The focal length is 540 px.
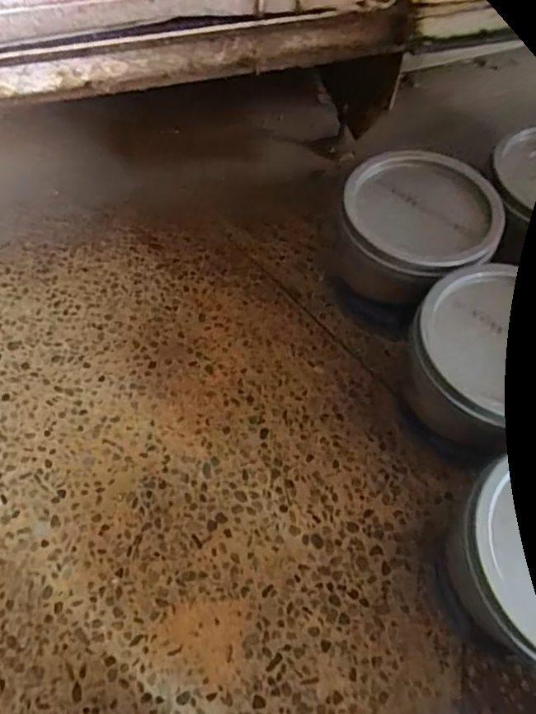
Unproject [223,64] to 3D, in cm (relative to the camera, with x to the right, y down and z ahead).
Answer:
(-3.4, -22.4, 41.3)

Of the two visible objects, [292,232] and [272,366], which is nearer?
[272,366]

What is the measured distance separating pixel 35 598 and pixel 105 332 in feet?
0.71

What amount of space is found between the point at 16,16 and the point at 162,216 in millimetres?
217

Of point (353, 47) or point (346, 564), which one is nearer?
point (346, 564)

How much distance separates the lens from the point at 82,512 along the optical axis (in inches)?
15.83

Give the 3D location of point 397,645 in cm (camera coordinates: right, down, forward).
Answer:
(8.7, 19.4, 36.4)

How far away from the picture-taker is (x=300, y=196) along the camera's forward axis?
57.7 centimetres

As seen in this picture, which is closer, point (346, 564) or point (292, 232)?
point (346, 564)

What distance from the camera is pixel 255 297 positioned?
1.656 feet

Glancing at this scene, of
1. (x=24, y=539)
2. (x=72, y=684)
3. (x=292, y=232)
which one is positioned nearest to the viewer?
(x=72, y=684)

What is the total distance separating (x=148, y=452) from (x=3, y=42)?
31.2 cm

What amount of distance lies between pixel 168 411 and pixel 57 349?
0.381ft

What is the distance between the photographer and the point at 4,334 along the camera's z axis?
1.567 ft

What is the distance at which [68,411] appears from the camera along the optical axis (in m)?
0.44

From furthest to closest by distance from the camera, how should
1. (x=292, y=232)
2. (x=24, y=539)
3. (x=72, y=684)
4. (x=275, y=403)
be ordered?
(x=292, y=232) > (x=275, y=403) > (x=24, y=539) > (x=72, y=684)

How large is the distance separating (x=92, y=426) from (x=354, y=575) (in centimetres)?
23.3

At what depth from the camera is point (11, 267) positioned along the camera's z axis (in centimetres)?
51.5

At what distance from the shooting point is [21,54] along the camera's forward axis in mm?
383

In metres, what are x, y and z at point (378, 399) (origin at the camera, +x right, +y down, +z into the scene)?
(0.092, 0.036, 0.453)

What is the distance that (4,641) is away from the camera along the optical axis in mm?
359

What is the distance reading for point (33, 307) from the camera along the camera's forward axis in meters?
0.49

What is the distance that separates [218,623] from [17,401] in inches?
9.41
